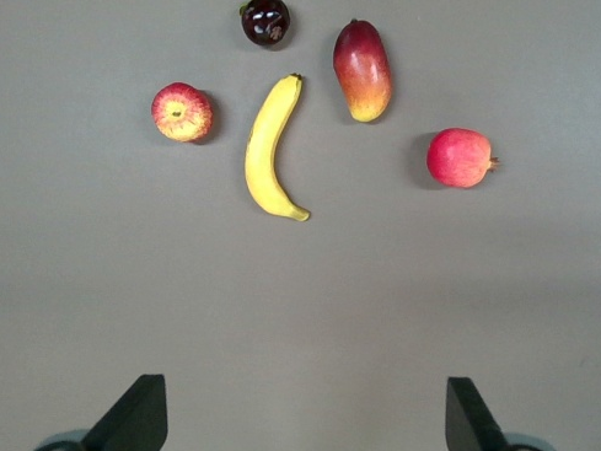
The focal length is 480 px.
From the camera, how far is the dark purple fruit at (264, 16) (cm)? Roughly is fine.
The camera is 58 centimetres from the dark purple fruit at (264, 16).
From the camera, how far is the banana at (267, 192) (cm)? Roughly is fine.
The camera is 63 centimetres from the banana at (267, 192).
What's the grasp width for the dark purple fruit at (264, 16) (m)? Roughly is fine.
Best guess: 0.06 metres.
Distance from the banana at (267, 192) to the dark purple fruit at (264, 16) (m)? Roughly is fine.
Somewhere around 0.22 metres.
